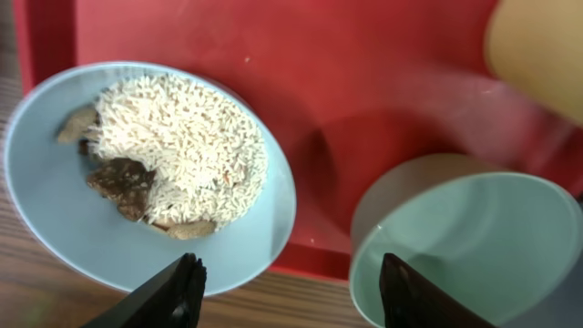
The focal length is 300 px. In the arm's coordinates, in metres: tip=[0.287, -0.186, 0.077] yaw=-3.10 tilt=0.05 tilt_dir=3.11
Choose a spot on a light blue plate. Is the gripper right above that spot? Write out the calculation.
Light blue plate: at (118, 251)
Going straight down, the gripper lands at: (285, 192)
Offset right in the image ≈ -0.088 m
Offset up in the image ≈ -0.038 m
Image right, in the arm's axes = (cos(yaw), sin(yaw)) = (cos(-3.10), sin(-3.10)) = (-0.999, -0.042)
Image up, in the arm's axes = (-sin(yaw), cos(yaw)) = (0.042, -0.999)
Move = offset right × image right + offset up × image up = -0.088 × (-0.999, -0.042) + (-0.038) × (0.042, -0.999) = (0.086, 0.042) m
Target = tip + move = (0.287, -0.186) + (0.086, 0.042) = (0.373, -0.144) m
Distance to move = √(0.086² + 0.042²) = 0.096 m
Lined up (within 0.02 m)? 0.096 ≥ 0.02, so no
